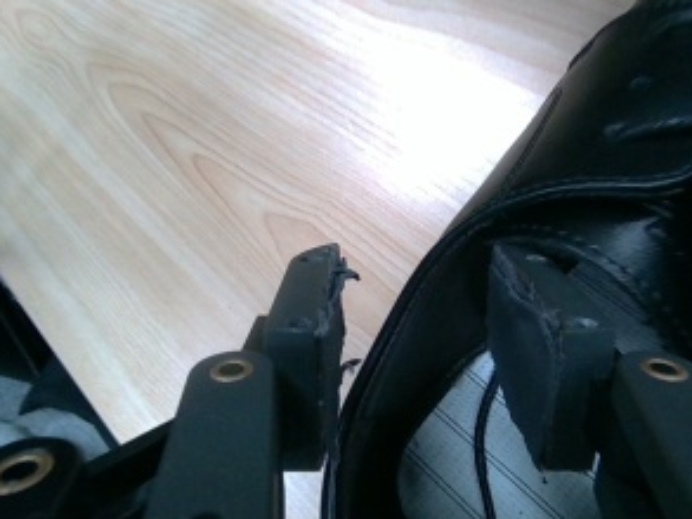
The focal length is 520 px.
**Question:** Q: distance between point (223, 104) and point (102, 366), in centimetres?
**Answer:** 14.6 centimetres

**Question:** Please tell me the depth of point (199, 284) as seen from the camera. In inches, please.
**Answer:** 9.8 inches

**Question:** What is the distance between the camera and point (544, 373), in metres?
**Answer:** 0.073 metres

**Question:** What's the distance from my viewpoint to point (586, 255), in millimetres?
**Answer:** 79 millimetres

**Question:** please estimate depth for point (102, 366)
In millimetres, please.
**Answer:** 262 millimetres

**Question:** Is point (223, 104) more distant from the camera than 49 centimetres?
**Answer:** No

